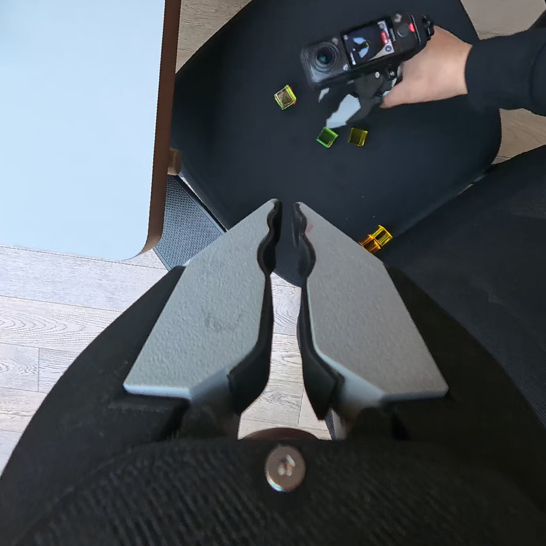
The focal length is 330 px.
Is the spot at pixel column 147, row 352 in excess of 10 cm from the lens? No.
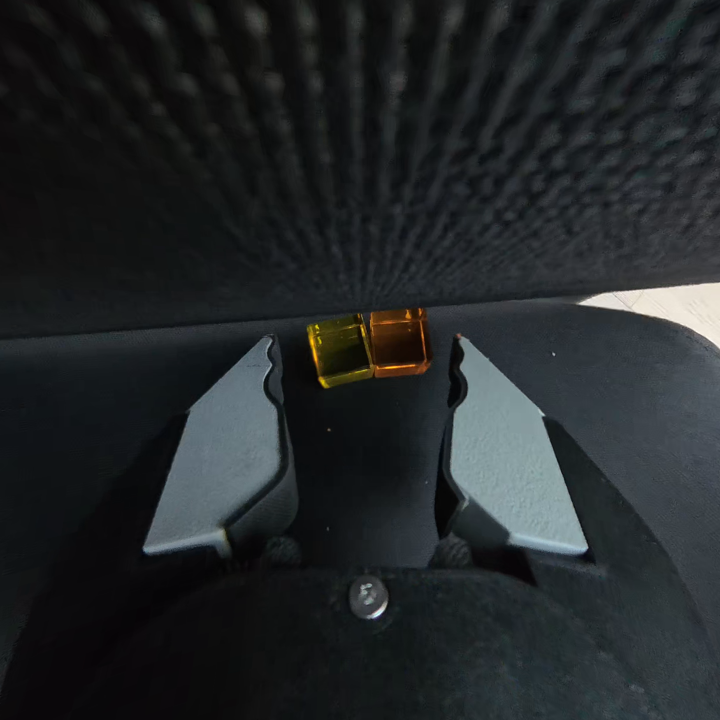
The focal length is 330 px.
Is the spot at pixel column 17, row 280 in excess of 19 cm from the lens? No.
